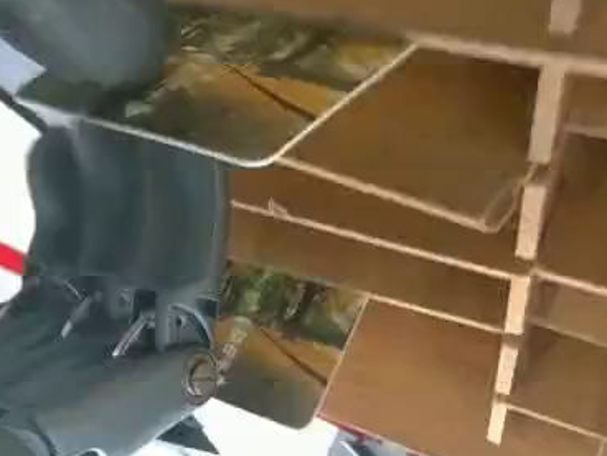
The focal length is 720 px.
Input: what depth is the spot at (2, 253) at
Output: ~41.3 in
Input: camera to the spot at (540, 435) distance pls
Output: ~7.5 in
Input: I want to know how far the spot at (264, 395) is from the camera.
Output: ~6.2 in
Input: Depth of the spot at (375, 321) from the viewer?
Output: ~8.3 in
Input: Based on this photo, what's the distance between the spot at (277, 242) and the spot at (307, 283)?
Output: ~0.5 in
Input: depth of the spot at (277, 242)
Output: ~6.8 in
